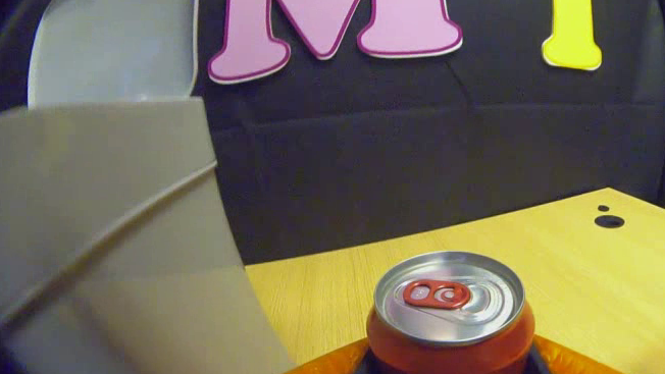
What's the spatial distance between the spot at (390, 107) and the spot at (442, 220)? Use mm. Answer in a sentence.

In the real scene, the spot at (390, 107) and the spot at (442, 220) are separated by 241 mm, point to point.

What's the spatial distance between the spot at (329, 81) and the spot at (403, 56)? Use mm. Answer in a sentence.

In the real scene, the spot at (329, 81) and the spot at (403, 56) are separated by 111 mm, point to point.

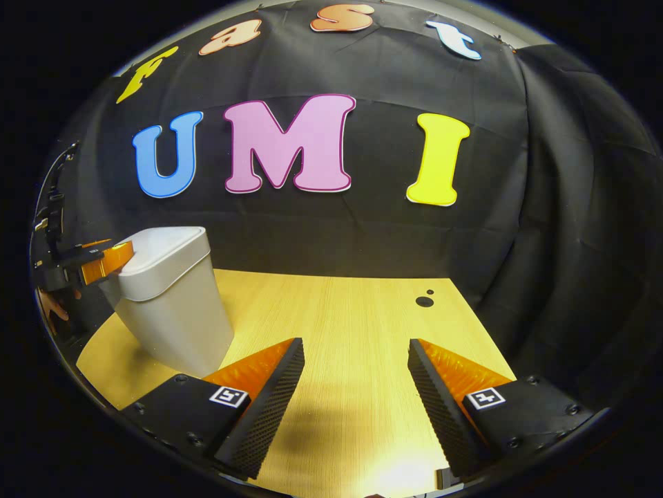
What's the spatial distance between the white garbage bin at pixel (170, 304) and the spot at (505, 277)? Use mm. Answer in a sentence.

In the real scene, the white garbage bin at pixel (170, 304) and the spot at (505, 277) are separated by 953 mm, point to point.

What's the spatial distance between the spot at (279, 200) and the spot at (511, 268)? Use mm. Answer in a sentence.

In the real scene, the spot at (279, 200) and the spot at (511, 268) are separated by 815 mm, point to point.

